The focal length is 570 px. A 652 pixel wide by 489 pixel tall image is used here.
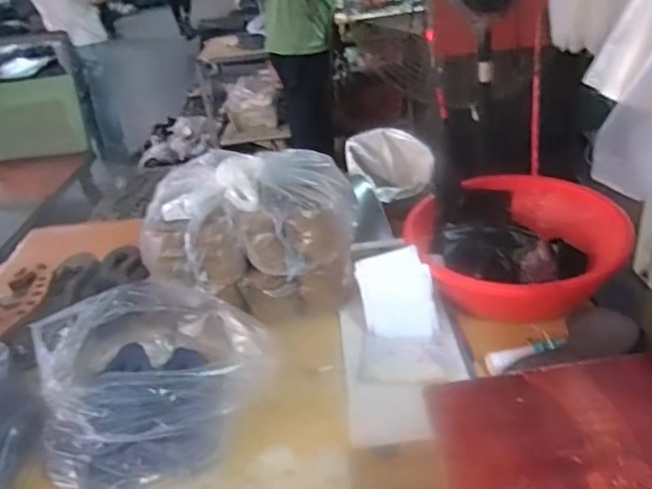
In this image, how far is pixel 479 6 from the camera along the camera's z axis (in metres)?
1.443

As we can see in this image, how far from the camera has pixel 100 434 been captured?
80.3cm

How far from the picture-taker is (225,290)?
3.665 ft

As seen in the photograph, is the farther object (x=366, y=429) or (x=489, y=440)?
(x=366, y=429)

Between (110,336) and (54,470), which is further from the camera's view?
(110,336)

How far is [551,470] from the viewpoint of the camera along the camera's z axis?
53.9 cm

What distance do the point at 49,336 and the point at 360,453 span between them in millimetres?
477

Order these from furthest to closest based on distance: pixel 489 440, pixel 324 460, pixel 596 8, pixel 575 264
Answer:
1. pixel 575 264
2. pixel 324 460
3. pixel 596 8
4. pixel 489 440

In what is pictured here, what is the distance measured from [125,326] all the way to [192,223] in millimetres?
213

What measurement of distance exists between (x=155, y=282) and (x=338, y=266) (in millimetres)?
334

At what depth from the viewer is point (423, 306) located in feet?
3.349

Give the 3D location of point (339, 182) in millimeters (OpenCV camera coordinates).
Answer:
(29, -125, 1169)

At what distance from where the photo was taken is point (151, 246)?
3.507 ft

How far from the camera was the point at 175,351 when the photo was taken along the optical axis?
1076 mm

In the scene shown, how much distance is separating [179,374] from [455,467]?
0.434m

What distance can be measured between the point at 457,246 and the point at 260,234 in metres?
0.383

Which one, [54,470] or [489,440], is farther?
[54,470]

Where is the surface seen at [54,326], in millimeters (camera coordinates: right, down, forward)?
(-397, 119, 860)

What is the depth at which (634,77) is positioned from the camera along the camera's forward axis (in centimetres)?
62.9

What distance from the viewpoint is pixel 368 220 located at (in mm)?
2140

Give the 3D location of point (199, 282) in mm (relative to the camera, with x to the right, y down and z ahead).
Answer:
(-236, 70, 1084)

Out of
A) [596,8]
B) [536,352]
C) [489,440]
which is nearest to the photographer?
[489,440]

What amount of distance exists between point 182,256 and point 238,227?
0.378ft
